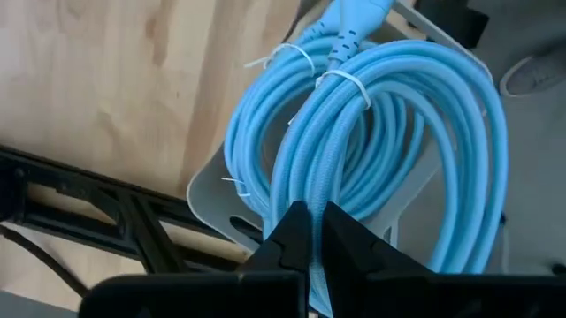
In the depth comparison of the spot at x=299, y=145 and the grey tray at x=212, y=191, the closer one is the spot at x=299, y=145.
From the look of it, the spot at x=294, y=235 is 76 millimeters from the camera.
The range from the camera to the spot at x=216, y=30 is 251 millimeters.
The spot at x=171, y=266 sits 211 millimeters from the camera.
The camera sees the spot at x=318, y=158 at a depth of 102 millimeters.
Looking through the camera, the spot at x=370, y=155 is about 172 millimeters away.
The spot at x=103, y=225 lies at roughly 296 millimeters from the camera.
